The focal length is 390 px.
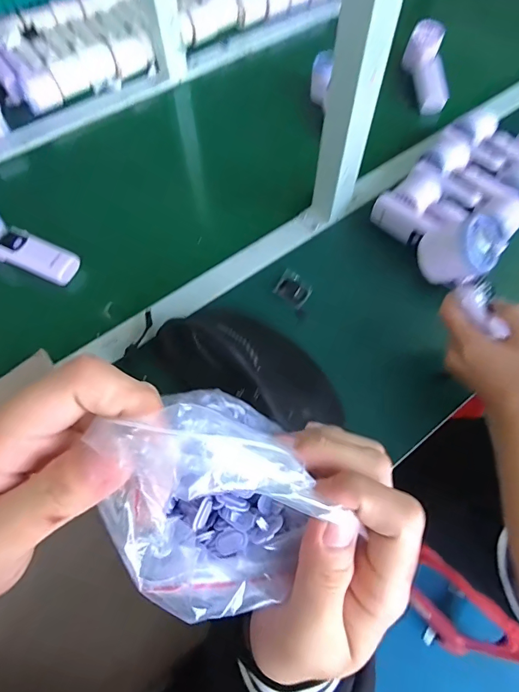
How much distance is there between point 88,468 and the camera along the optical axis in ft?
0.455

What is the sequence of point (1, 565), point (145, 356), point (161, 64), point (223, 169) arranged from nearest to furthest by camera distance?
point (1, 565)
point (145, 356)
point (161, 64)
point (223, 169)

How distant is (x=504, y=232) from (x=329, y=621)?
54.1cm

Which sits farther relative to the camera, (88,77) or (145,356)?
(88,77)

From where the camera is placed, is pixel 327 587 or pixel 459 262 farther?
pixel 459 262

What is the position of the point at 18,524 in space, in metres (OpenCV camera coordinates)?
(-0.079, 0.059, 0.130)

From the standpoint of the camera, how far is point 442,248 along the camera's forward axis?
0.402 m

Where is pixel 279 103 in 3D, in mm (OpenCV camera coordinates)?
(48, -570, 927)

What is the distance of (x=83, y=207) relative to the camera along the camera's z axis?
34.02 inches

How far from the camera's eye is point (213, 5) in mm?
765

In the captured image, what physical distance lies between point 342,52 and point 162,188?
25.32 inches

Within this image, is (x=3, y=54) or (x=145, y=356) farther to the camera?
(x=3, y=54)

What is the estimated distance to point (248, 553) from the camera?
0.182 m

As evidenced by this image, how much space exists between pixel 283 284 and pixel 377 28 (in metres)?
0.278

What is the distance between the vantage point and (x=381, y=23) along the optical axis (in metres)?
0.363

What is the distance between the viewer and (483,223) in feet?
1.233

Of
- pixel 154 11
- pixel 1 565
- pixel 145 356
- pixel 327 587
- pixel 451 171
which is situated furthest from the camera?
pixel 154 11

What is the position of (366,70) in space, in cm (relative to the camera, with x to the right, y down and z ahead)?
(10.8, -27.9, 39.9)

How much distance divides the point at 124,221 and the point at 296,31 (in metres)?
0.551

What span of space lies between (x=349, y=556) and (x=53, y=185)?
86.1 cm

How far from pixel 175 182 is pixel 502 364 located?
830mm

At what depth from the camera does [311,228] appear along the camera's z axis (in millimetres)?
573

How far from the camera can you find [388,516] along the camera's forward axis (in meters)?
0.154
